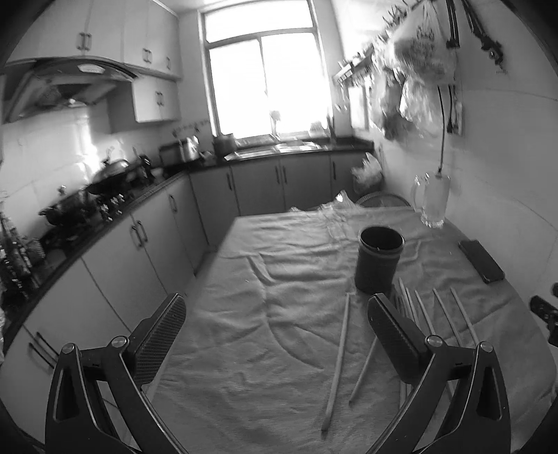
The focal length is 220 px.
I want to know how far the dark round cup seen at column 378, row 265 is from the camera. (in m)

About 0.32 meters.

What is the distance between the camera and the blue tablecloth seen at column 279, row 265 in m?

The blue tablecloth seen at column 279, row 265 sits about 0.46 meters away.

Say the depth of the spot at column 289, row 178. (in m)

1.55 meters, roughly.

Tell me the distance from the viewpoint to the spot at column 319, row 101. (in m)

Roughly 1.79 meters from the viewpoint.

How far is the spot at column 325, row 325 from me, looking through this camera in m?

Around 0.31 meters.

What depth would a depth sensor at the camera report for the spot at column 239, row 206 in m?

Roughly 1.68 meters from the viewpoint.

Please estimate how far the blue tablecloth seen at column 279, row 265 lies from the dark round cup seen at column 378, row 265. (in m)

0.21 meters or so.

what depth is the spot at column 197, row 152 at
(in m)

Depth: 1.62 meters.

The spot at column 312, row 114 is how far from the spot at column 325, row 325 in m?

Somewhere around 2.04 meters.

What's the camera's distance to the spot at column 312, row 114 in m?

About 1.86 meters from the camera.

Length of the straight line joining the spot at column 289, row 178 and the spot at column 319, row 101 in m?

Looks like 0.96 meters.

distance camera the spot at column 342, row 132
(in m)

That's 1.79 meters.

